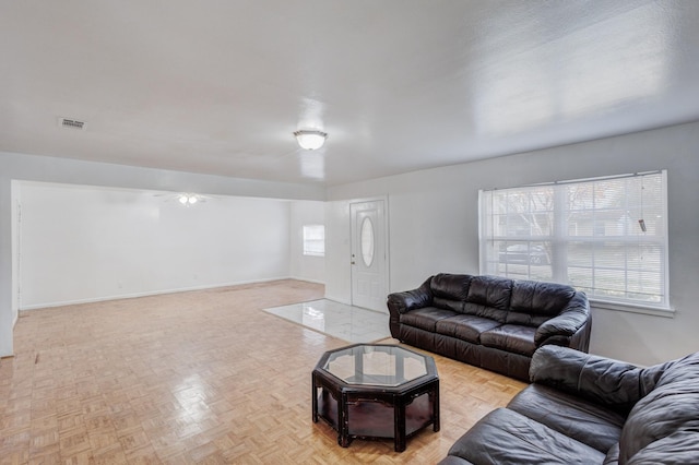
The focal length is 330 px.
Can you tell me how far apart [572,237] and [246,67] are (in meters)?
3.73

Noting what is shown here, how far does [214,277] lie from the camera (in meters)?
8.66

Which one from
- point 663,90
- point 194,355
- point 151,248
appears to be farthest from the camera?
point 151,248

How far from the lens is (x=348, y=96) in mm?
2307

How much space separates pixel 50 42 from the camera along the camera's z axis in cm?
162

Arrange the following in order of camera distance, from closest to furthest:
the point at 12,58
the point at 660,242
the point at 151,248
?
the point at 12,58, the point at 660,242, the point at 151,248

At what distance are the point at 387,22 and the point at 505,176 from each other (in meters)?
3.29

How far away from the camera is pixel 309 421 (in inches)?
99.1

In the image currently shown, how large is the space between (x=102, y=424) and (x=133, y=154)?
284cm

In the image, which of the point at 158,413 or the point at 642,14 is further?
the point at 158,413

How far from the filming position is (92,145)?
353cm

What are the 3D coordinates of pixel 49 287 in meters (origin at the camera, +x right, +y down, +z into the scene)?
(-5.76, 1.06, 6.40)

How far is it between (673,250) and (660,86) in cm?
170

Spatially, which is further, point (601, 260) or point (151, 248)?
point (151, 248)

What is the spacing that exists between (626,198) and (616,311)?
3.84 ft

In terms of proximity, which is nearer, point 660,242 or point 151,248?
point 660,242

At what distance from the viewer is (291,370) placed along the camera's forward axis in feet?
11.4

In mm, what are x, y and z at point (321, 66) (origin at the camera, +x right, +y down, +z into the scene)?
(-157, -941, 1882)

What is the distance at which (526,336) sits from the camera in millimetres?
3189

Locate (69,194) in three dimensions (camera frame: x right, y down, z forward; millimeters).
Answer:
(-5487, -738, 6523)

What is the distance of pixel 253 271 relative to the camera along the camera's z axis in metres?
9.40

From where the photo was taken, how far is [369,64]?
188 cm

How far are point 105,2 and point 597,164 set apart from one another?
165 inches
